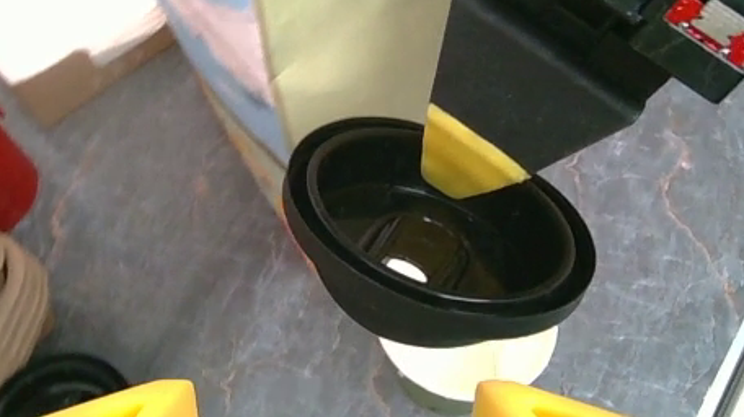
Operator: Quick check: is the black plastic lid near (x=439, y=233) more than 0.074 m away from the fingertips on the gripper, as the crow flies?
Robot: Yes
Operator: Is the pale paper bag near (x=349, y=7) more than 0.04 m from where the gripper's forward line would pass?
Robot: No
